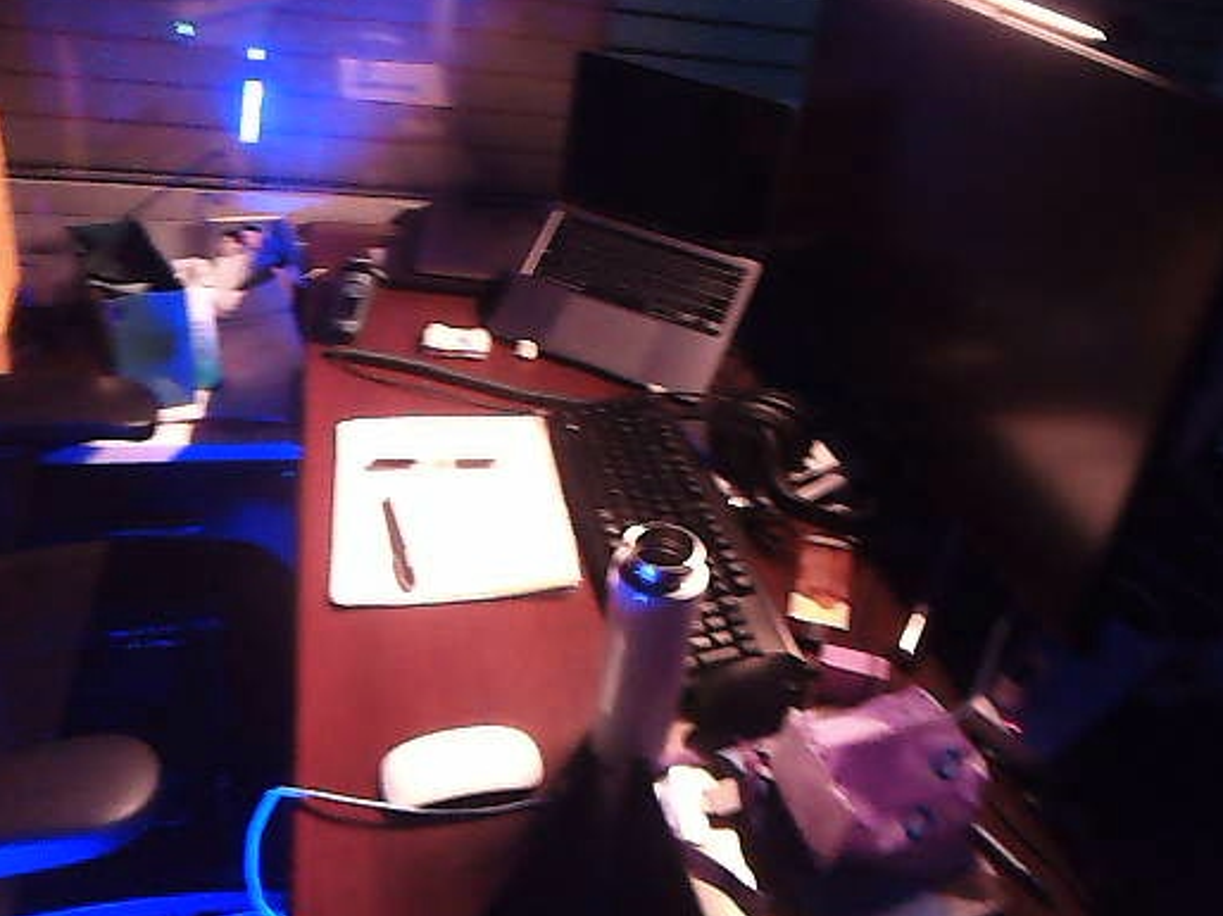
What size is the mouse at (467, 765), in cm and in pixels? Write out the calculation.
Real size ≈ 11.5 cm
Edge pixels: (382, 771), (541, 760)
Apparent size = √((541 - 382)² + (771 - 760)²) = 159 px
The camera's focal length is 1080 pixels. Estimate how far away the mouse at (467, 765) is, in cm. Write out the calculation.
Distance from the camera = focal length · real size / apparent size = 1080 · 11.5 / 159 = 78.1 cm
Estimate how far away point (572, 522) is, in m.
1.097
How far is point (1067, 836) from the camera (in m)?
0.849
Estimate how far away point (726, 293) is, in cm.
140.8
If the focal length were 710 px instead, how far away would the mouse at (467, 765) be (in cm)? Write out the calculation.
Distance from the camera = focal length · real size / apparent size = 710 · 11.5 / 159 = 51.4 cm
